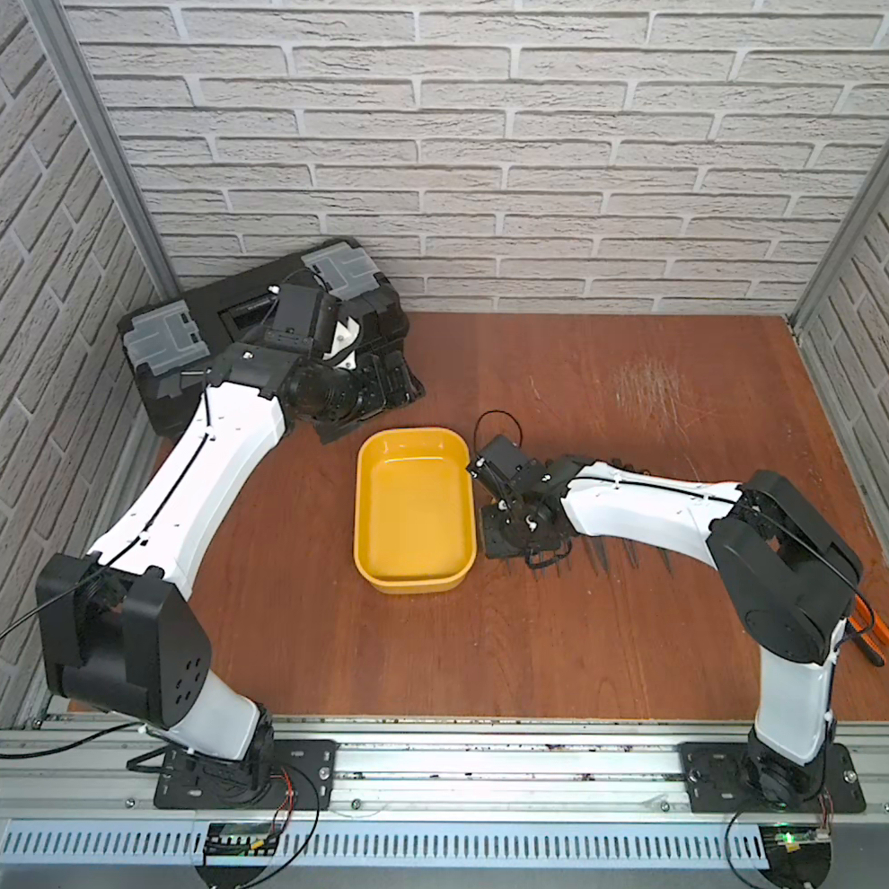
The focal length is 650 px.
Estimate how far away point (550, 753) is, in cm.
78.8
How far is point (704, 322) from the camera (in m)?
1.240
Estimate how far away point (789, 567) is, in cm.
52.9
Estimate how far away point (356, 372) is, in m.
0.743
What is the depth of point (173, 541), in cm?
45.7
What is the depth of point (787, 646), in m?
0.509
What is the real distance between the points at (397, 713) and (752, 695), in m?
0.448
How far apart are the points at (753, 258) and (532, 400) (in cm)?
48.2
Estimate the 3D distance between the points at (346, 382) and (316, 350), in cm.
5.8
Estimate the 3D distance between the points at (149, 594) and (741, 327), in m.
1.114
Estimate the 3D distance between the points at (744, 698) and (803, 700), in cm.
26.7
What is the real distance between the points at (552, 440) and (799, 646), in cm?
60.5
